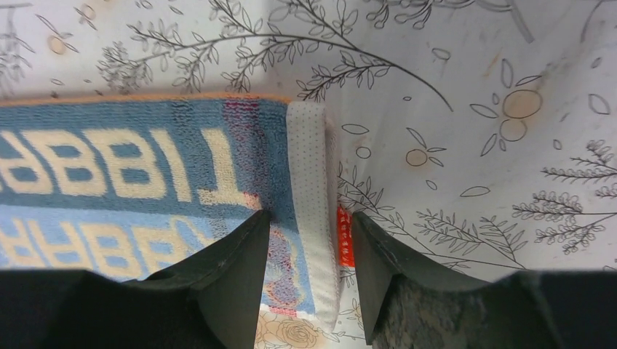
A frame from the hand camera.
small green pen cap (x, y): not in view
